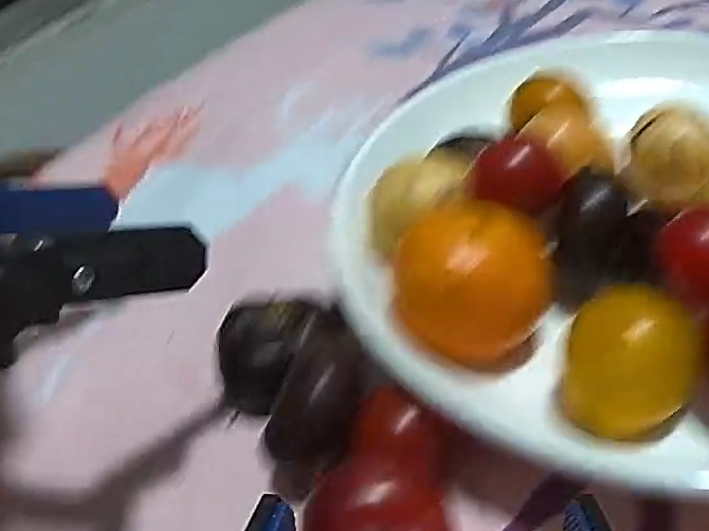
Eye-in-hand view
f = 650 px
Tell me the move, in the camera's own directions (left/right, up/down, forward/back), that brings the dark fruit at pixel [307, 428] to where the red fruit at pixel [519, 176] is. -> 2.3 inches to the right / 2.9 inches up / 1.0 inches forward.
Is the dark fruit at pixel [307, 428] too wide relative to a 0.3 inches gripper opening? -> Yes.
